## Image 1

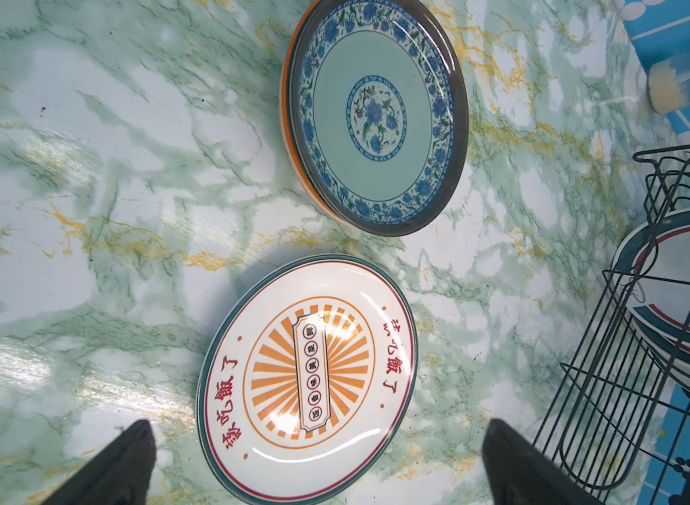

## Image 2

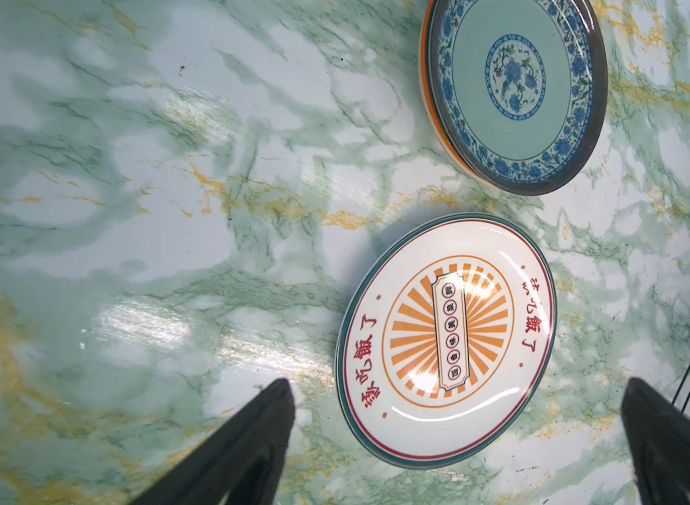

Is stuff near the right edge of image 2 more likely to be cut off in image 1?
no
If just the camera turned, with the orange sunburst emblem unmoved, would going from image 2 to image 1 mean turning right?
yes
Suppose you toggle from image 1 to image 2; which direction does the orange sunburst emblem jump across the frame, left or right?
right
